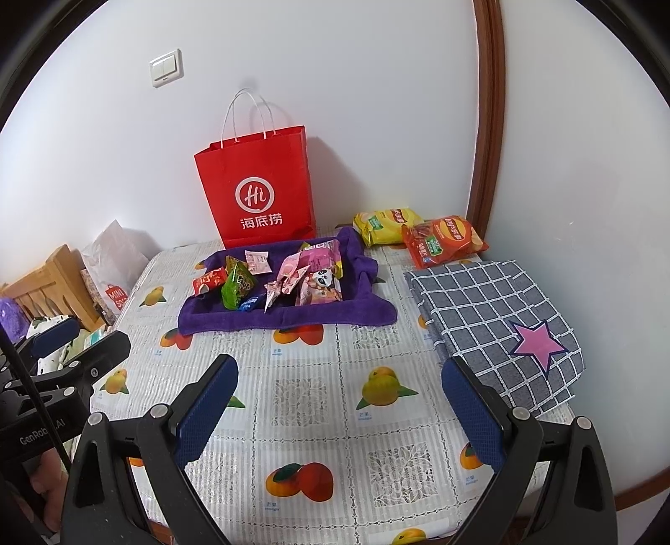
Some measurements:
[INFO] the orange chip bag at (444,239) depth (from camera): 52.0 cm
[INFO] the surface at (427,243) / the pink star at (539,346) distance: 30.8 cm
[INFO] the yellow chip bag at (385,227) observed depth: 57.4 cm
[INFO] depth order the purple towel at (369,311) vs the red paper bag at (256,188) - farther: the red paper bag
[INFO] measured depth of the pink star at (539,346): 31.7 cm
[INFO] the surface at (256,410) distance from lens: 31.5 cm
